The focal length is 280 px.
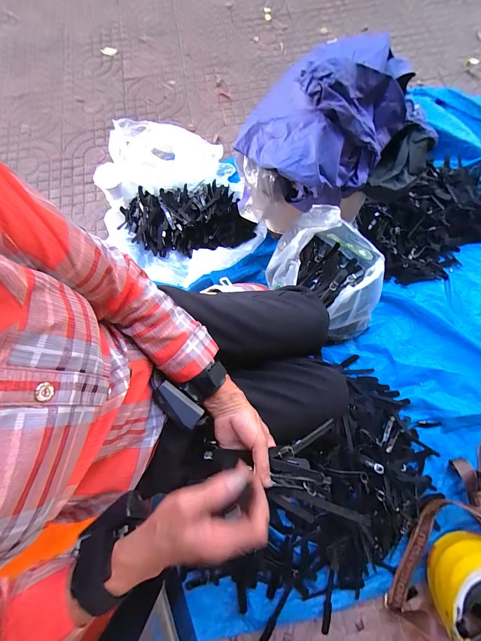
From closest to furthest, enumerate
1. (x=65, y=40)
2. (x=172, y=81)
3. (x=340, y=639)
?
(x=340, y=639)
(x=172, y=81)
(x=65, y=40)

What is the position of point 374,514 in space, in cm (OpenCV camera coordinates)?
(32.1, 46.4, 66.4)

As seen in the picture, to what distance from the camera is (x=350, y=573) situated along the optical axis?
65.8cm

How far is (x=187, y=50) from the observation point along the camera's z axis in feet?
4.261

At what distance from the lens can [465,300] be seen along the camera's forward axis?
2.806ft

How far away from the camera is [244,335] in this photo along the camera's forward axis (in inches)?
17.79

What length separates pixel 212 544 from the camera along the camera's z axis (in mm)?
232

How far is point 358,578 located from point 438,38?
6.515 ft

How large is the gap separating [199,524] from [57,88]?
1.677m

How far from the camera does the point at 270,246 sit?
899mm

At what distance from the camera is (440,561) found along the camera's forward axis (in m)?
0.588

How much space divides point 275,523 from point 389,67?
109.6cm

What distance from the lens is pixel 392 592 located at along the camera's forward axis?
0.637 meters

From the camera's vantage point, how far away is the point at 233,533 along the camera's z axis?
234 millimetres

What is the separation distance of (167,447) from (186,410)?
70 millimetres

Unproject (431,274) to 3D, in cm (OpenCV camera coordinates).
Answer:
(59.8, -14.3, 86.9)

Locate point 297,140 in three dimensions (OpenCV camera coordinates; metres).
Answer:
(0.114, -0.362, 0.559)

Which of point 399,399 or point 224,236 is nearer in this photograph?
point 399,399

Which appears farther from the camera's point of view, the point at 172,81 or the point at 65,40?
the point at 65,40

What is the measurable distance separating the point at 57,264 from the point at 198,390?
0.225 metres

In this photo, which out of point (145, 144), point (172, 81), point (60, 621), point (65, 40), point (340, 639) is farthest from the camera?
point (65, 40)

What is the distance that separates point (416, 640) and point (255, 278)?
95.5 centimetres

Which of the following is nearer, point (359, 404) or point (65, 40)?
point (359, 404)
